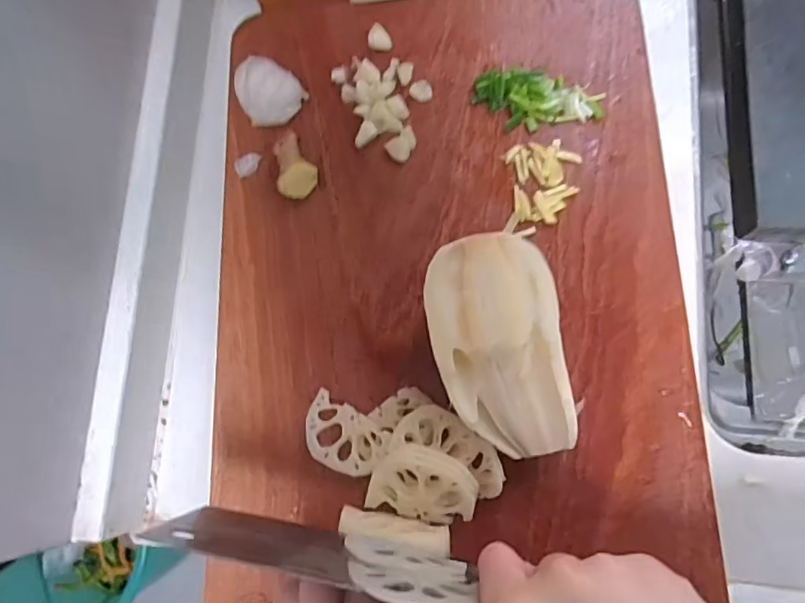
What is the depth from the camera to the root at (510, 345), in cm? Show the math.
Edges: (480, 233), (516, 459)
Actual size parallel to the image plane ≈ 13.1 cm
Apparent size = √((516 - 480)² + (459 - 233)²) = 229 px
Focal length ≈ 560 px
Depth = focal length · actual size / apparent size = 560 · 13.1 / 229 = 32.0 cm
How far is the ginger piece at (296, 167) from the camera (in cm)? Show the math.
Edges: (291, 130), (298, 199)
Actual size parallel to the image plane ≈ 4.8 cm
Apparent size = √((298 - 291)² + (199 - 130)²) = 69 px
Depth = focal length · actual size / apparent size = 560 · 4.8 / 69 = 39.0 cm
